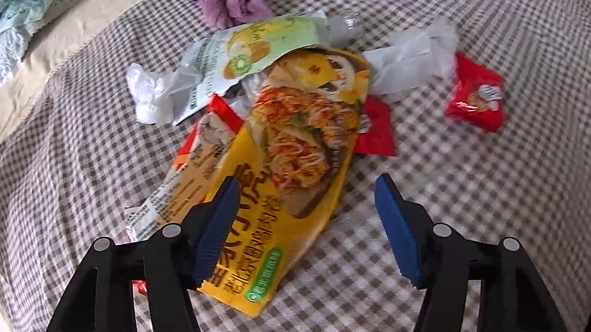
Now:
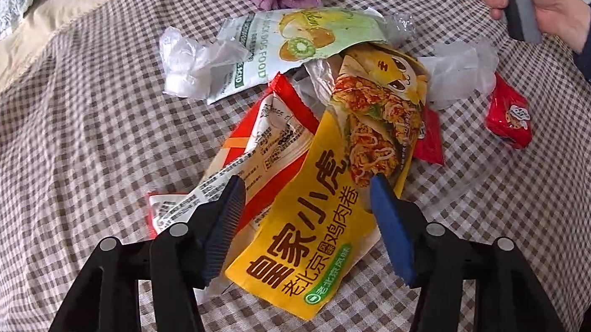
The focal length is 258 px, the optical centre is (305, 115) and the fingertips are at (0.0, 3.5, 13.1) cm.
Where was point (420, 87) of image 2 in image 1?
[359, 84]
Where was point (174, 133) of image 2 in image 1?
[146, 155]
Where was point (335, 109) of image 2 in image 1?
[251, 123]
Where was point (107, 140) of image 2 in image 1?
[97, 167]
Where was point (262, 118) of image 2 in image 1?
[197, 136]
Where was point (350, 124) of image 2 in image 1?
[267, 136]
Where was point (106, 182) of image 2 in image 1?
[97, 202]
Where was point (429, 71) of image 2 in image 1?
[374, 64]
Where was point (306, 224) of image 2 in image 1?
[230, 230]
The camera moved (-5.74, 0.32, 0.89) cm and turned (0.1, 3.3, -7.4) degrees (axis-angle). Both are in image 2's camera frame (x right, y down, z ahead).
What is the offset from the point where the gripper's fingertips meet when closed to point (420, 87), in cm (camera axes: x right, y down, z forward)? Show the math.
Same point in image 1: (359, 84)
Lens distortion: too large to triangulate
Estimated depth ≈ 19.5 cm
Right of the camera ≈ 9.4 cm
Down from the camera ≈ -2.3 cm
From the fingertips = (right, down, depth) - fingertips = (9.4, -2.3, 19.5) - (0.0, 3.5, 13.1) = (9.4, -5.8, 6.4) cm
Between the fingers? no
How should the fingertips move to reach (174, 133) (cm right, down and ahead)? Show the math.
Same point in image 1: (146, 155)
Lens distortion: too large to triangulate
Estimated depth ≈ 18.2 cm
Right of the camera ≈ -10.2 cm
Down from the camera ≈ 1.4 cm
From the fingertips = (right, down, depth) - fingertips = (-10.2, 1.4, 18.2) - (0.0, 3.5, 13.1) = (-10.2, -2.1, 5.1) cm
Between the fingers? no
